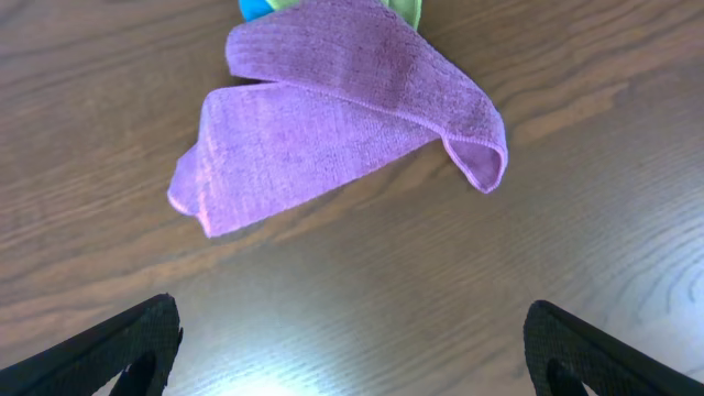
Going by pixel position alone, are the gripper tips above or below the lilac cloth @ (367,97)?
Below
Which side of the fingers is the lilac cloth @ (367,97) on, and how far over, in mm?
Right 13 millimeters
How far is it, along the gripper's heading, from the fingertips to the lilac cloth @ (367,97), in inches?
8.3 inches
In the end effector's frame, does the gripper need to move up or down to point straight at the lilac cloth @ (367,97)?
Up
